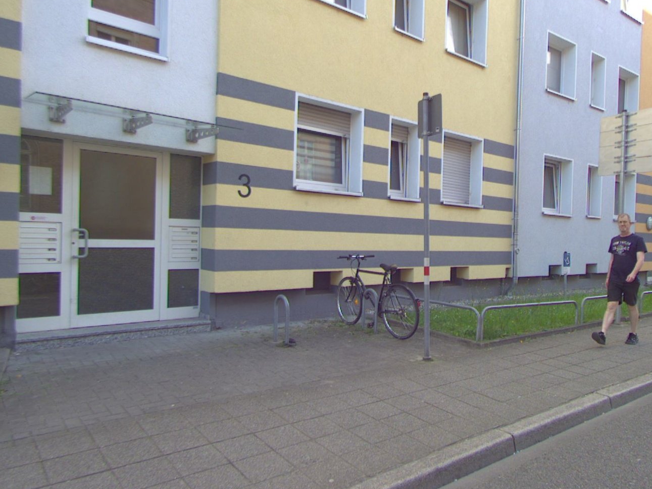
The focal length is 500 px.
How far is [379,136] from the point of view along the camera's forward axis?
829cm

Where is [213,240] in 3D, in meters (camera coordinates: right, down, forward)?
(-1.46, -0.05, 6.74)

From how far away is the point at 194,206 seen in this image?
6.96 m

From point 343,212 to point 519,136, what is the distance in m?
4.94

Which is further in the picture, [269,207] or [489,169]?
[489,169]

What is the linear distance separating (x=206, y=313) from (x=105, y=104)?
9.09 ft

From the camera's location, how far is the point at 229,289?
6802 millimetres

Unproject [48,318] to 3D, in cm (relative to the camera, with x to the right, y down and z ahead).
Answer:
(-313, 81, 604)

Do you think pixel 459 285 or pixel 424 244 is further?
pixel 459 285

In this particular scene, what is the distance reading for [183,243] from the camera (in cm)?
690

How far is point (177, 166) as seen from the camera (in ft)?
22.5

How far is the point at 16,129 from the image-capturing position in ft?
17.7

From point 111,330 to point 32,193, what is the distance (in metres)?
1.69

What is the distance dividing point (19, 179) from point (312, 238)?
365 centimetres

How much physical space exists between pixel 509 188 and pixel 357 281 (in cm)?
494

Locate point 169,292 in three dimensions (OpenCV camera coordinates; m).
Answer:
(-2.03, 0.60, 6.79)

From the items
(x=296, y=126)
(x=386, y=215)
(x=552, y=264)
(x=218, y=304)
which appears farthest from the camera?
(x=552, y=264)

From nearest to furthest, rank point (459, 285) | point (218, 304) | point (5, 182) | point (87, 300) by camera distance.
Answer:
point (5, 182) < point (87, 300) < point (218, 304) < point (459, 285)

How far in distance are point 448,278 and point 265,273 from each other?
4018 millimetres

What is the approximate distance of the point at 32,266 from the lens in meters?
5.91

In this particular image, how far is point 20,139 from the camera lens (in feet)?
18.9

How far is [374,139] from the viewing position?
8187 millimetres

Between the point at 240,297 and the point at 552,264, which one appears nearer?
the point at 240,297
